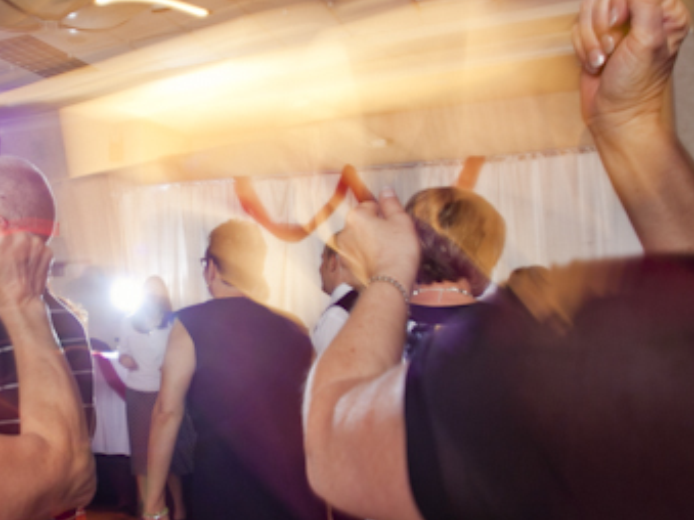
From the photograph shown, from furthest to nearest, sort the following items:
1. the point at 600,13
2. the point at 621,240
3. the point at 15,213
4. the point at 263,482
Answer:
the point at 621,240, the point at 263,482, the point at 15,213, the point at 600,13

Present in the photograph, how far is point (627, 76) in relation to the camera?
1001 millimetres

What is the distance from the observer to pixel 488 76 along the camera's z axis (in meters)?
6.45

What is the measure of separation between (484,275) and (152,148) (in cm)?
582

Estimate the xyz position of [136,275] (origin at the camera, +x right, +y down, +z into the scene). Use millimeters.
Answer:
(-2145, 158, 7160)

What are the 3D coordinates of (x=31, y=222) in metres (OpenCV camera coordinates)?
(-0.76, -0.09, 1.64)

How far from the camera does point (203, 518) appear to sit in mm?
2362

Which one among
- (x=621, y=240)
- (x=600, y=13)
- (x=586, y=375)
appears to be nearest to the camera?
(x=586, y=375)

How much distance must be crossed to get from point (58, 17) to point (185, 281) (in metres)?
4.42

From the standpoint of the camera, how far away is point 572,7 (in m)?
5.85

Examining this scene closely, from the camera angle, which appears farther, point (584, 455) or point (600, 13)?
point (600, 13)

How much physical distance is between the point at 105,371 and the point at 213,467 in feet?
13.8

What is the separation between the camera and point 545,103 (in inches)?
261

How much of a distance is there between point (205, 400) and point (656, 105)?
1687mm

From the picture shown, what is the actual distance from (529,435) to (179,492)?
5.10m

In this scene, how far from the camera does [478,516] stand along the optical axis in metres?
0.55

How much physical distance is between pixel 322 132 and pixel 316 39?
105 cm

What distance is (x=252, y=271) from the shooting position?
2.66 m

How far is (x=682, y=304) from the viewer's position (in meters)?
0.53

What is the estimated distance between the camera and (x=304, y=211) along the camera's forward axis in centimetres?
689

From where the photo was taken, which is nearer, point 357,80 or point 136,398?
point 136,398

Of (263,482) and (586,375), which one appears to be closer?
(586,375)

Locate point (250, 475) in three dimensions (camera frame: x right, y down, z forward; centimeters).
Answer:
(-33, 69, 236)
